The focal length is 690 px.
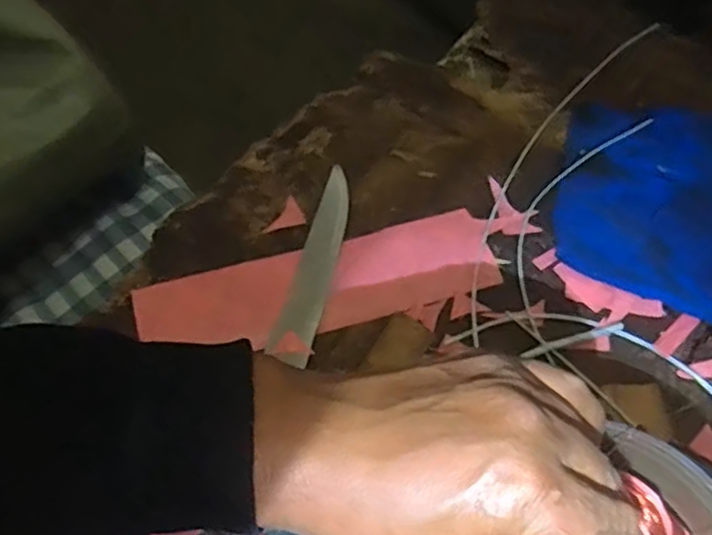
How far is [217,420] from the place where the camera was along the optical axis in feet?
0.98

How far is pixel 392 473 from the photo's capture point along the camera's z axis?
234mm

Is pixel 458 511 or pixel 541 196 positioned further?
pixel 541 196

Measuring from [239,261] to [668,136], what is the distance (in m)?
0.38

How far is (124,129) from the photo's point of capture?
0.71 metres

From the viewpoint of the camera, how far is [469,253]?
54.5cm

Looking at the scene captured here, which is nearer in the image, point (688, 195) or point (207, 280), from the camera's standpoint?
point (207, 280)

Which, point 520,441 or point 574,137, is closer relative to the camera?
point 520,441

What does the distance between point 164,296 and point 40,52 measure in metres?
0.32

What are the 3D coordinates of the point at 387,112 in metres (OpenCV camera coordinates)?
(0.028, -0.138, 0.614)

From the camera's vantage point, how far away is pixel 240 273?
0.52 m

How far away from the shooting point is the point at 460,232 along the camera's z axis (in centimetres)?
55.6

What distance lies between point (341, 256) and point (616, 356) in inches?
8.54

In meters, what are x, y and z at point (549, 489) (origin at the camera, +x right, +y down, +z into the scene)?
(0.063, 0.072, 0.224)

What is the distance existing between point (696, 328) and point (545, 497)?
0.36 metres

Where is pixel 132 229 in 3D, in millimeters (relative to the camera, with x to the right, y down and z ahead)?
(-240, -40, 740)

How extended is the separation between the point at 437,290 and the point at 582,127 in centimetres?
21.9

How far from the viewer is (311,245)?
0.53m

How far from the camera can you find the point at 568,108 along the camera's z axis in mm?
633

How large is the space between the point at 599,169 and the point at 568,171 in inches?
1.07

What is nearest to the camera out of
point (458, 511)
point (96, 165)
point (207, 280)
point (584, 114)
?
point (458, 511)

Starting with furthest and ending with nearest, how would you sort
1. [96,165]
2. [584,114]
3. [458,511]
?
1. [96,165]
2. [584,114]
3. [458,511]

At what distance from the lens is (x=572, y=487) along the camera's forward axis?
23.1 centimetres
